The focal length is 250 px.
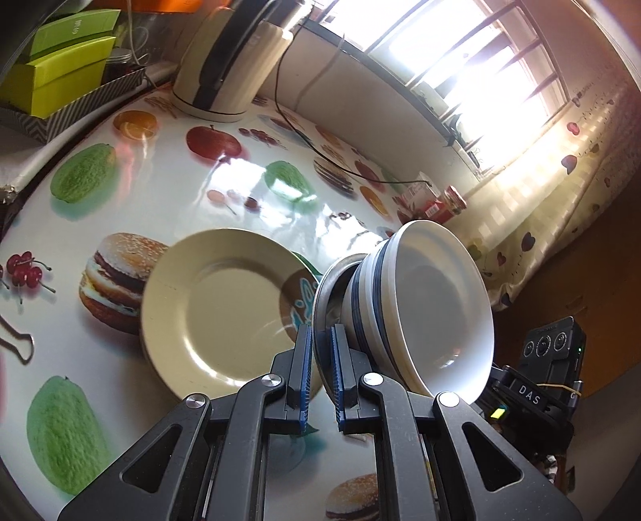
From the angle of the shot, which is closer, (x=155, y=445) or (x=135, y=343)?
(x=155, y=445)

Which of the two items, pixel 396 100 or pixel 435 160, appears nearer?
pixel 396 100

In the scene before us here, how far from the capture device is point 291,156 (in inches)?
14.79

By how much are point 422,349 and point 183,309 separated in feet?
0.518

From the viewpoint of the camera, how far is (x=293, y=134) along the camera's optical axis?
0.432 meters

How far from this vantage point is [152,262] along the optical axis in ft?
0.547

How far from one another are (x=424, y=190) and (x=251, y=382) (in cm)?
59.3

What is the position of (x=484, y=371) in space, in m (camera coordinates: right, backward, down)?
(0.102, -0.117, 0.064)

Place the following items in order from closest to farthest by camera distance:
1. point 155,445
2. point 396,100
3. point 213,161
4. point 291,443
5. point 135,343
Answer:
point 155,445 < point 135,343 < point 291,443 < point 213,161 < point 396,100

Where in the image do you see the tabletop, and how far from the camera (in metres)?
(180, 180), 0.220 metres

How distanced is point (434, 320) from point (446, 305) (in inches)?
0.56

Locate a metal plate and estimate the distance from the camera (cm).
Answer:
(327, 304), 13.1 cm

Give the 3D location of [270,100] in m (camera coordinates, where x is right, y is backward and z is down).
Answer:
(-0.112, -0.469, -0.392)

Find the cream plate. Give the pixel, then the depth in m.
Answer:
(220, 313), 0.163 m

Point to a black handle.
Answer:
(228, 67)

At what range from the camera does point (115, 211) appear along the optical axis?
16.0cm

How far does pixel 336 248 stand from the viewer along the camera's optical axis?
0.319m

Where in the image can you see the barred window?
(473, 67)

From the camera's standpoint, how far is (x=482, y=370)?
11.9 centimetres

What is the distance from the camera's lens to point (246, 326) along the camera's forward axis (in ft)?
0.558

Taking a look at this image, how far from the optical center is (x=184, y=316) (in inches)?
5.71

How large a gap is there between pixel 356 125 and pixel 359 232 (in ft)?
1.173
